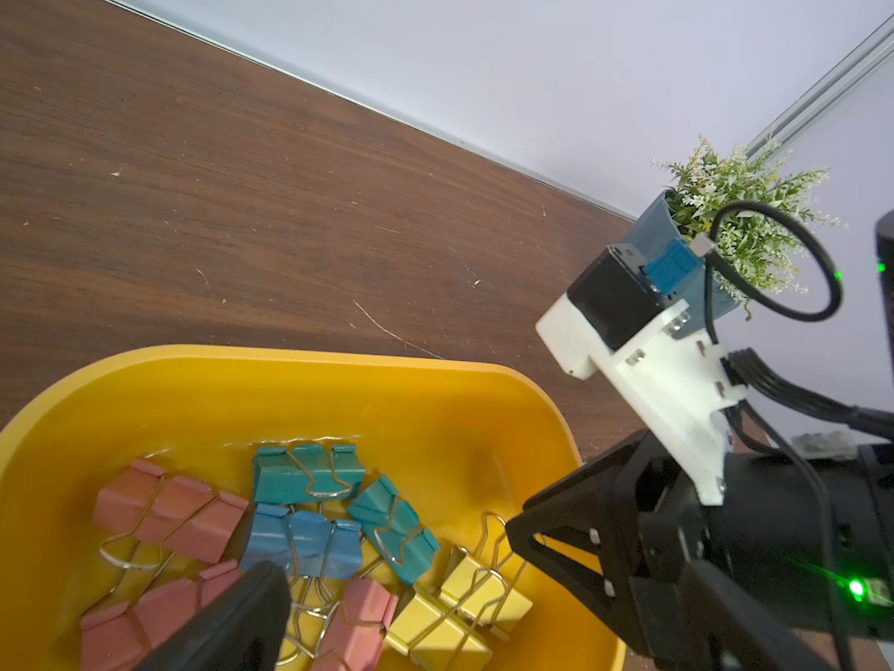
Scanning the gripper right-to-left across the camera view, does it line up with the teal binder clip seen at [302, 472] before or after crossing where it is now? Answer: After.
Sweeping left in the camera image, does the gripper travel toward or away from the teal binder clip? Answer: Toward.
